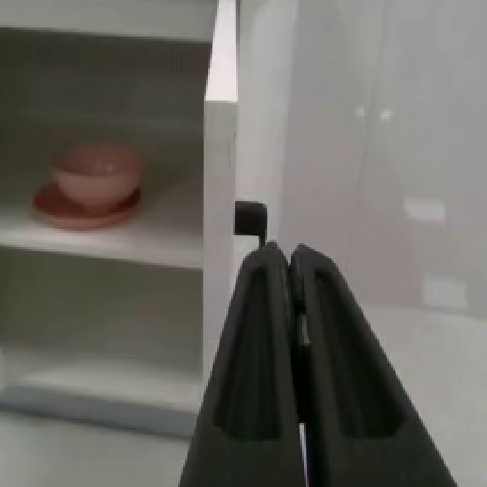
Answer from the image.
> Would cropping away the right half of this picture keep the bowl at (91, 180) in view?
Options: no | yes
yes
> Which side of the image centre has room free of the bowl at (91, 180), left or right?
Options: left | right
right
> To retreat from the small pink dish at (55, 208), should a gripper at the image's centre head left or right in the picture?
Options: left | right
right
